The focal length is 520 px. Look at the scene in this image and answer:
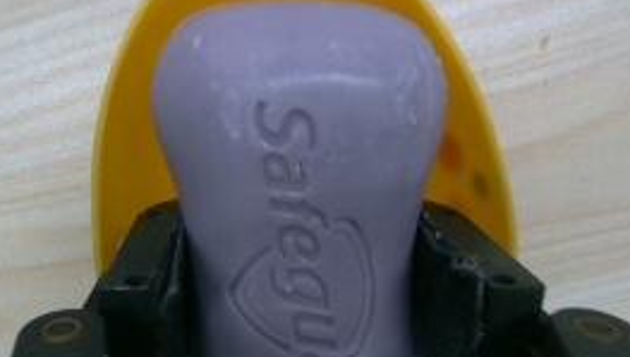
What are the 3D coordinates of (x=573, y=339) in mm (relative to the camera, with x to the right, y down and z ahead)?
(32, 20, 67)

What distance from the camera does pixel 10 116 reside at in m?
0.14

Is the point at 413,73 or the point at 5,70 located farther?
the point at 5,70

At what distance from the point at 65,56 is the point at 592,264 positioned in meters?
0.16

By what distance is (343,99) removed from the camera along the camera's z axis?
0.236 feet

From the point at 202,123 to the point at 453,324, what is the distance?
0.05 metres

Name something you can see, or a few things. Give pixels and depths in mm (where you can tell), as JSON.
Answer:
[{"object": "soap", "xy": [298, 238], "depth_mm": 74}, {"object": "yellow dish", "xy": [116, 154]}]

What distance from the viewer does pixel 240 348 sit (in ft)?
0.25

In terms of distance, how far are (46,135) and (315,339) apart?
0.351ft

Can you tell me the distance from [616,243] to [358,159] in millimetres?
121

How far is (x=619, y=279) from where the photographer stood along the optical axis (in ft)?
0.53

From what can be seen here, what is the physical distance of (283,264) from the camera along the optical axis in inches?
2.93

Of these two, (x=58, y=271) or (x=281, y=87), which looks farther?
(x=58, y=271)

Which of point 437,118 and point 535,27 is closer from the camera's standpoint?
point 437,118

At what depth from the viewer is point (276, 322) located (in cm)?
7.5

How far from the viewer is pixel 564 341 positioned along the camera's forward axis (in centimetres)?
6.7

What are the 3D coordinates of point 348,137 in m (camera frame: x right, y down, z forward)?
(0.004, -0.006, 0.073)

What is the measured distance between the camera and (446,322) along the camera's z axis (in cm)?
7.9
